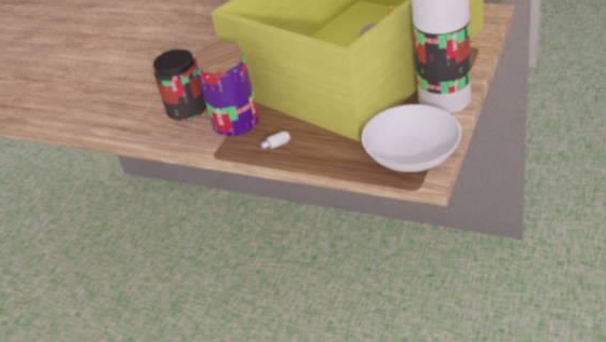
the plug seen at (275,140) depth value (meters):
1.24
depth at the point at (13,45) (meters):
1.69
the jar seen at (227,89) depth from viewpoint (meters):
1.23
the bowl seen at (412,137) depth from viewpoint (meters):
1.21
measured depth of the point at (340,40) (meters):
1.48
